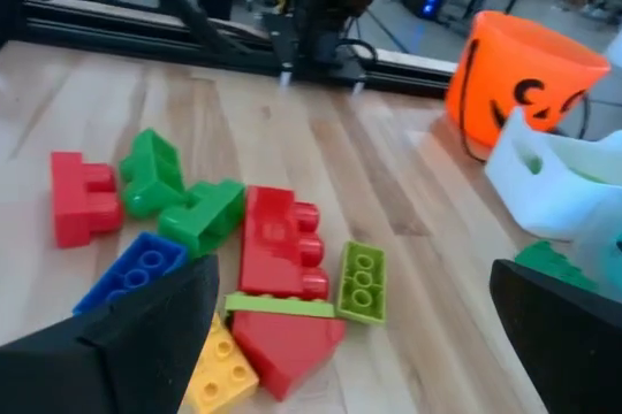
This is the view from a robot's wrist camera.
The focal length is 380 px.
In this shot, which object is closer to the gripper's fingertips, the green brick at <361, 298> or the yellow brick at <222, 384>?
The yellow brick
if the gripper shifts left, is it moving toward the blue brick at <153, 257>?
Yes
Hey, if I nudge the gripper 6 cm forward, are the fingertips going to end up past the blue brick at <153, 257>?
No
On screen, must the blue brick at <153, 257> move down or up to reach the yellow brick at <222, 384>?
Down
